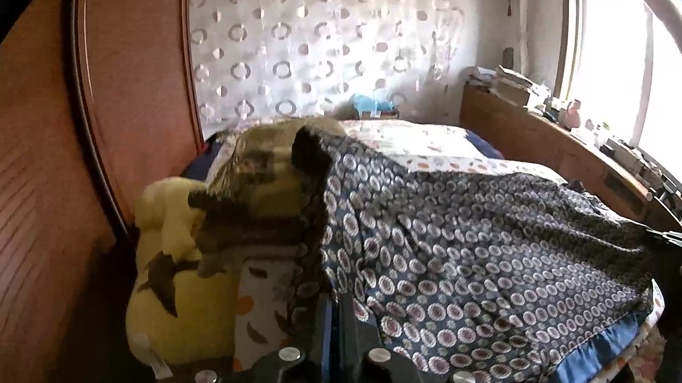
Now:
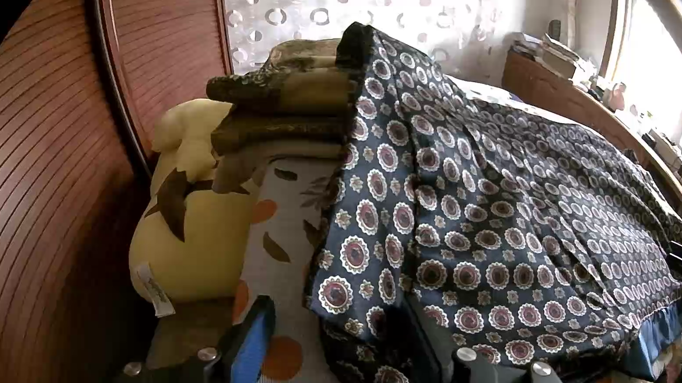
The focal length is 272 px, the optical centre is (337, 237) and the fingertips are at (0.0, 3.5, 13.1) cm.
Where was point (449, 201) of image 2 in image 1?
[384, 280]
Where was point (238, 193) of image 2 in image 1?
[218, 273]
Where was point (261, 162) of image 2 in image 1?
[237, 261]
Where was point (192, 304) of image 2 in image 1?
[187, 367]
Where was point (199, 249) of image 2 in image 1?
[190, 322]
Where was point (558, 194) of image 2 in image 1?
[488, 256]
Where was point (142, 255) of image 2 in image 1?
[138, 327]
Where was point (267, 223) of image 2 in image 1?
[248, 315]
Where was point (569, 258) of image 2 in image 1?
[489, 316]
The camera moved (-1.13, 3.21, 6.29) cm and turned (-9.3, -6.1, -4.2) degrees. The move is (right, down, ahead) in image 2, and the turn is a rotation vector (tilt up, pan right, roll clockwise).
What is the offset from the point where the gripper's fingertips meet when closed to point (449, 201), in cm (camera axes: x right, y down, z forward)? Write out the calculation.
Same point in image 1: (384, 280)
Lens distortion: too large to triangulate
Depth ≈ 15.1 cm
Right of the camera ≈ 6.7 cm
Down from the camera ≈ -2.2 cm
Offset = (right, down, depth) - fingertips = (6.7, -2.2, 15.1) - (0.0, 3.5, 13.1) = (6.7, -5.7, 2.0) cm
Between the fingers? no
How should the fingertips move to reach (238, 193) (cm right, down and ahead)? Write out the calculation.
Same point in image 1: (218, 273)
Lens distortion: too large to triangulate
Depth ≈ 27.6 cm
Right of the camera ≈ -10.6 cm
Down from the camera ≈ -4.8 cm
Offset = (right, down, depth) - fingertips = (-10.6, -4.8, 27.6) - (0.0, 3.5, 13.1) = (-10.6, -8.3, 14.5) cm
Between the fingers? no
